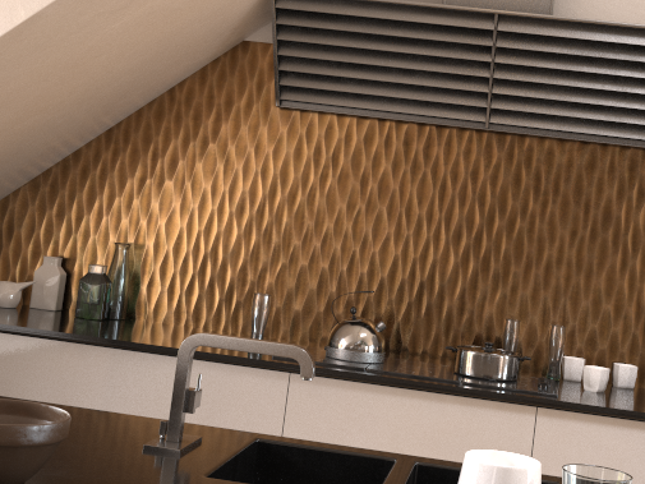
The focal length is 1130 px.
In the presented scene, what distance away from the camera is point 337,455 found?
7.68 feet

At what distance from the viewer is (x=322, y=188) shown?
4.12 meters

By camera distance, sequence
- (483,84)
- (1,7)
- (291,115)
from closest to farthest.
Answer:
1. (1,7)
2. (483,84)
3. (291,115)

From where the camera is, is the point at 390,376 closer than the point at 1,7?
No

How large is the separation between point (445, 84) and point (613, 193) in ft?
2.34

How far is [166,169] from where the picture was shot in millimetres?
4226

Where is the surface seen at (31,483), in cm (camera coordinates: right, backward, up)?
(-45, -183, -37)

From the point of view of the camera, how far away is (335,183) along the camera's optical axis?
4.12m

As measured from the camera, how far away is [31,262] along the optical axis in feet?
14.1

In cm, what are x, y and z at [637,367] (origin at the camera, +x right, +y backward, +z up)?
(110, -393, -44)

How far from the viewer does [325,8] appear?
3.79m

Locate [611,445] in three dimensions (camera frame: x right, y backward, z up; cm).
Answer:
(86, -336, -60)

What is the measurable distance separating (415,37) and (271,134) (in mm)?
695

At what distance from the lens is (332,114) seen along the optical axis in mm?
4118

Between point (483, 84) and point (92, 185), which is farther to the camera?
point (92, 185)

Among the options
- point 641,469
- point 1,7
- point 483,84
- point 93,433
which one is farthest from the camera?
point 483,84

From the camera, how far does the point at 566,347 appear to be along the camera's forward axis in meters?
3.97

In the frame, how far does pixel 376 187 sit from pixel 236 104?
1.98 ft

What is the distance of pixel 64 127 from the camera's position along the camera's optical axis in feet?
13.0

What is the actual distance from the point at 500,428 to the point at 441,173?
1.03 m

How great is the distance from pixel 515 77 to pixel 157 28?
1.20 meters

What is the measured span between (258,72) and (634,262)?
152cm

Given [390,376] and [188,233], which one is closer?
[390,376]
